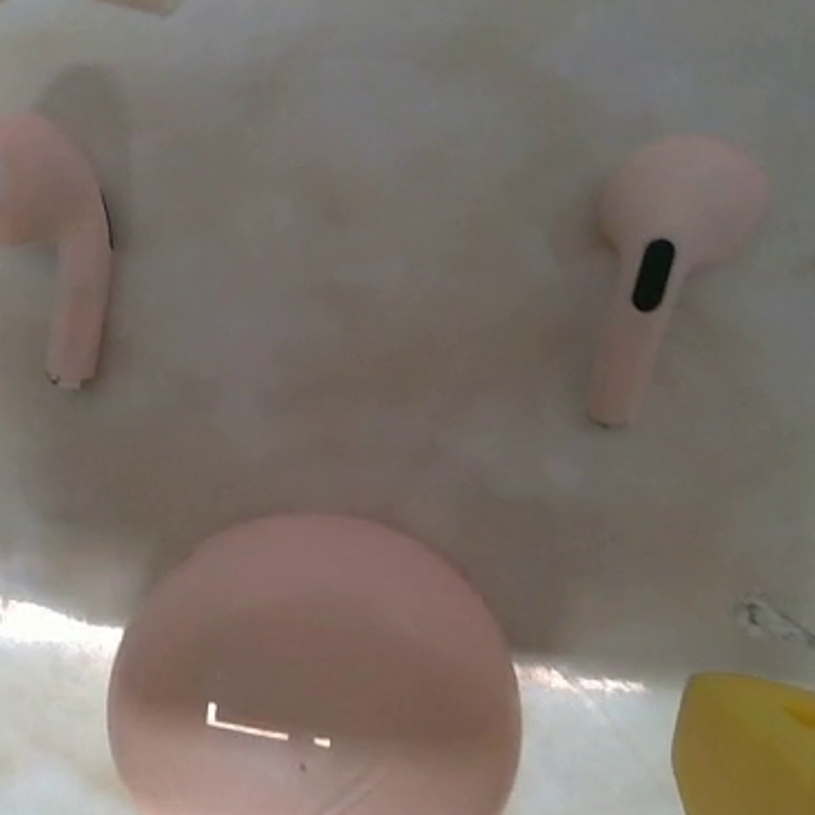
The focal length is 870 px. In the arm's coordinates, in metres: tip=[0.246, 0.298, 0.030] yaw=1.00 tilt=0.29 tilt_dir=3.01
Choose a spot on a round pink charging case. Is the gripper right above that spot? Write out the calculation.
Round pink charging case: pixel (313, 709)
Going straight down, the gripper lands at: (317, 692)
Error right in the picture ≈ -0.001 m
Error up in the picture ≈ -0.003 m
Picture right, in the arm's axes = (cos(yaw), sin(yaw)) = (cos(1.00), sin(1.00)) = (0.540, 0.841)
Picture up, in the arm's axes = (-sin(yaw), cos(yaw)) = (-0.841, 0.540)
Move = error right × picture right + error up × picture up = -0.001 × (0.540, 0.841) + (-0.003) × (-0.841, 0.540) = (0.002, -0.002) m
Goal = tip + move = (0.246, 0.298) + (0.002, -0.002) = (0.248, 0.296) m
Distance to move = √(0.002² + (-0.002)²) = 0.003 m
Lined up (within 0.02 m)? 0.003 < 0.02, so yes
